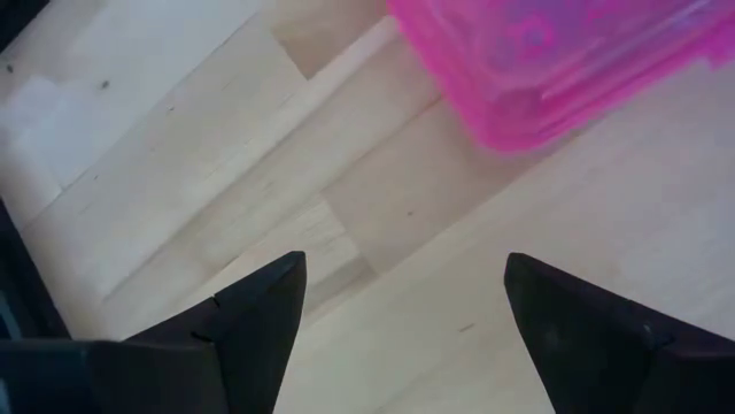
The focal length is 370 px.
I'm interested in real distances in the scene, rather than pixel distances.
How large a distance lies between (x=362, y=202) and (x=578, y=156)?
0.292ft

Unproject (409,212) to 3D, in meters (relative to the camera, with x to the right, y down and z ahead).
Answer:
(0.017, 0.001, 0.159)

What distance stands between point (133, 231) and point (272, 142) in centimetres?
8.8

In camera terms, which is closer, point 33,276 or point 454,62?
point 454,62

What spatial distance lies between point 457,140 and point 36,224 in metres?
0.229

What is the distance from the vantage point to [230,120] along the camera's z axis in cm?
18.2

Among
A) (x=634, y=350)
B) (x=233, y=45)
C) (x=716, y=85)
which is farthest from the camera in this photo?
(x=233, y=45)

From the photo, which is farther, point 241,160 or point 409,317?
point 241,160

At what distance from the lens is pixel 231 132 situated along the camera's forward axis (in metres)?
0.181

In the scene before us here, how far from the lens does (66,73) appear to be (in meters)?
0.205

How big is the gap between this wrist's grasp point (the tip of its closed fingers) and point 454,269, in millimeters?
51

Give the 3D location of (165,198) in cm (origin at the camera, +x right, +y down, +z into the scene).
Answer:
(-10.4, -0.6, 18.7)

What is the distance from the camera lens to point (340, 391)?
0.530 feet

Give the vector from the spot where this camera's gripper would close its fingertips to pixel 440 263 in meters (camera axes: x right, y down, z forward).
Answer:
(0.019, 0.003, 0.046)

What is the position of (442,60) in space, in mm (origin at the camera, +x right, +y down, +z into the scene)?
(30, -64, 157)

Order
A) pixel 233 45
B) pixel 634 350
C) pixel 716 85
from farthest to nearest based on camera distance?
pixel 233 45, pixel 716 85, pixel 634 350

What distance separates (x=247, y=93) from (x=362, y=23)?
0.210 ft

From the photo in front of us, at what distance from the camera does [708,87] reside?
0.137 meters

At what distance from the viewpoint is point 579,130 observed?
145mm

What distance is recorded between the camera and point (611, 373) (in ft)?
0.218

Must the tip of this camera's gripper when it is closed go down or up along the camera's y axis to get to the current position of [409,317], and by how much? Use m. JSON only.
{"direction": "down", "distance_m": 0.026}

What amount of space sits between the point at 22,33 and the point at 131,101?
88 millimetres

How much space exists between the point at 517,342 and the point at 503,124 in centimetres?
8.7

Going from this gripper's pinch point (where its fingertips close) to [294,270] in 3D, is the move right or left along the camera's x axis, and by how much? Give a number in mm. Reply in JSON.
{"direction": "left", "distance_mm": 29}

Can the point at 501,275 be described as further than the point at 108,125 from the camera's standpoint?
No

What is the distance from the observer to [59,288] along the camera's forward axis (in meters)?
0.197

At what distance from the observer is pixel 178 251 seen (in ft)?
0.602
